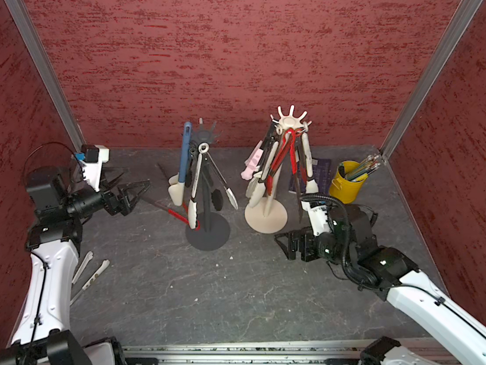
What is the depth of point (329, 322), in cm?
83.9
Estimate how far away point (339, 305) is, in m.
0.86
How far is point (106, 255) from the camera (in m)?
0.95
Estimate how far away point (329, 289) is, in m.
0.89
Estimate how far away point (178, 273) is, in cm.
91.9
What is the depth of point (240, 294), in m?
0.88
